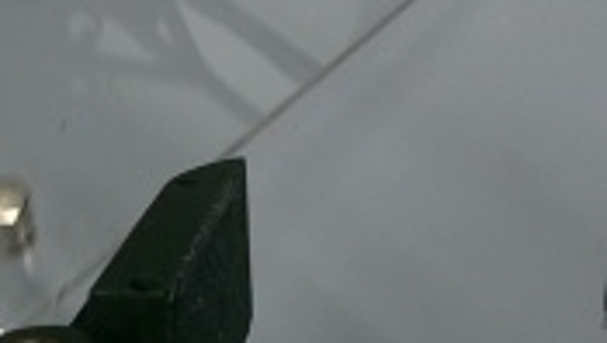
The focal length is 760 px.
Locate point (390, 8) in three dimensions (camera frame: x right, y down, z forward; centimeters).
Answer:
(2.3, -4.2, 19.4)

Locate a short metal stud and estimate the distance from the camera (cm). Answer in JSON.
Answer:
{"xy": [5, 213], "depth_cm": 14.7}

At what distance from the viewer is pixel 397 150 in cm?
17.1

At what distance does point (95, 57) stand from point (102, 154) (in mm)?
26

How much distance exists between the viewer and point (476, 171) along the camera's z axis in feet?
0.56

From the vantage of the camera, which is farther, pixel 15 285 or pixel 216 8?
pixel 216 8

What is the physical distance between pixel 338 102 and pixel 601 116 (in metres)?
0.07

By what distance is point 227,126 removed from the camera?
0.556 feet

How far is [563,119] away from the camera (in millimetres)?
182

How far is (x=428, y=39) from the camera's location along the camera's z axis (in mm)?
190

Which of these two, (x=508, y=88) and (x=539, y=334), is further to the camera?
(x=508, y=88)

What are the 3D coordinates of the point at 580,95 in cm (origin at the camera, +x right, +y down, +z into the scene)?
(7.1, -1.9, 18.7)

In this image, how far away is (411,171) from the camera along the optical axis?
169mm

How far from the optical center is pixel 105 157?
16.2cm

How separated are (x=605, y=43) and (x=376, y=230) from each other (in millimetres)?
89

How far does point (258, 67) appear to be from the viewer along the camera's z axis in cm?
17.9

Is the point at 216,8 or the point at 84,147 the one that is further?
the point at 216,8
